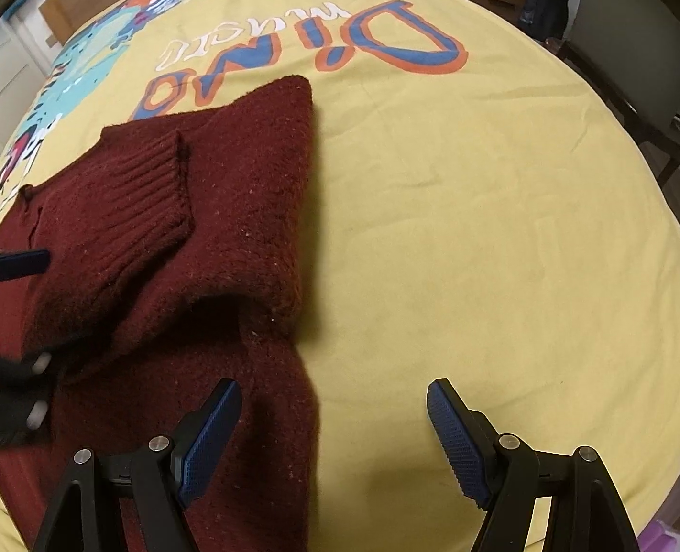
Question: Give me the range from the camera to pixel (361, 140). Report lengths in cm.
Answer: Around 17.8 centimetres.

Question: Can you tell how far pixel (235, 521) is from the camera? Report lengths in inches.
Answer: Around 4.2 inches.

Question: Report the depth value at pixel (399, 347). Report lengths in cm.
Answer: Around 13.5 centimetres.

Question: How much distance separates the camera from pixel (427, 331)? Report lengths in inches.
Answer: Around 5.4 inches.

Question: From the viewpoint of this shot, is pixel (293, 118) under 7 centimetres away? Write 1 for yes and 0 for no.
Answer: 0

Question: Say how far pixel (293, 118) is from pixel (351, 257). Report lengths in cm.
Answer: Around 9.2 centimetres.

